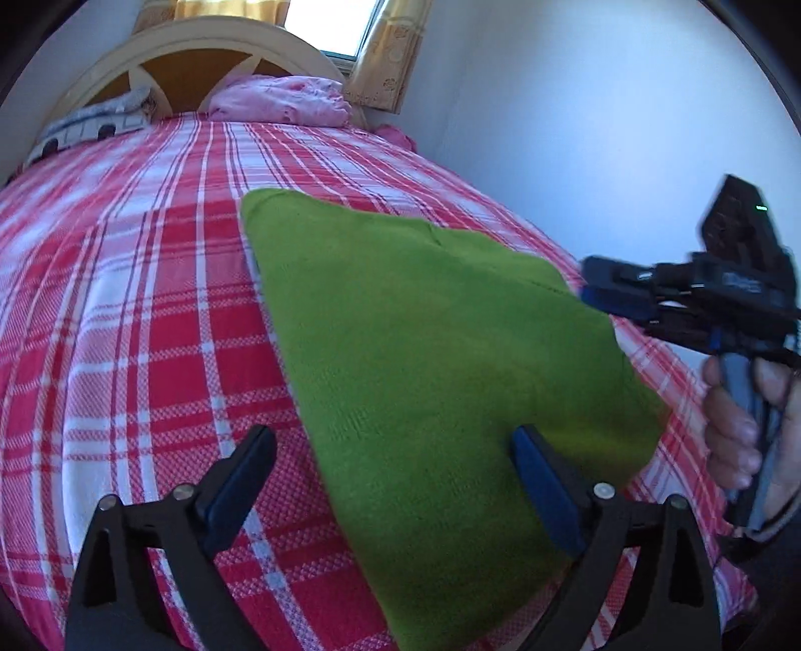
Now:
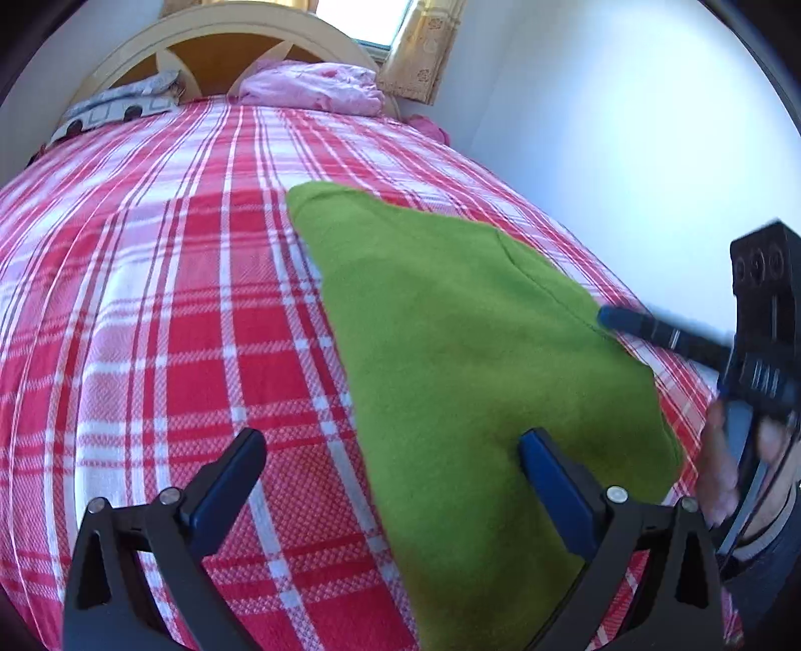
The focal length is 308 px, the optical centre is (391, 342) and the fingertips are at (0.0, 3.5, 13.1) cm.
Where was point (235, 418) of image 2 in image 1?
[214, 407]
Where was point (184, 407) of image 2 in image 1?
[165, 400]
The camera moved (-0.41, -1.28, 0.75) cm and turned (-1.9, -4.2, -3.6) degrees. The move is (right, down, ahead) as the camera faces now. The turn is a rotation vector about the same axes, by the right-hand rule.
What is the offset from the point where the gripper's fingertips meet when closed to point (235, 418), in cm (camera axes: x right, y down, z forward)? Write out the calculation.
In image 1: (214, 407)
Lens distortion: large, but it mostly cancels out here
Corrected for the turn = (214, 407) rotated by (1.9, 4.2, 3.6) degrees = (241, 384)
Shift in y = 384 - 418 = -34 px
Pixels from centre = 384 - 342 = 42 px
Depth = (focal length * move down - pixels from centre * move ahead) / shift = (308 * (-1.28) - 42 * 0.75) / (-34) = (-394.24 - 31.5) / (-34) = -425.74 / (-34) = 12.5 cm
Right of the camera ~ -7.2 cm
Down from the camera ~ 3.5 cm
From the fingertips = (right, down, depth) - fingertips = (-7.2, 3.5, 12.5) - (0.0, 3.5, 13.1) = (-7.2, 0.0, -0.6) cm
If I closed now, would that point be between the fingertips? no
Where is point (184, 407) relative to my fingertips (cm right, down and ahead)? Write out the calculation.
In image 1: (165, 400)
Lens distortion: too large to triangulate
Depth by eye ~ 11.1 cm
Right of the camera ~ -9.1 cm
Down from the camera ~ 2.9 cm
From the fingertips = (right, down, depth) - fingertips = (-9.1, 2.9, 11.1) - (0.0, 3.5, 13.1) = (-9.1, -0.6, -2.0) cm
If I closed now, would that point be between the fingertips? no
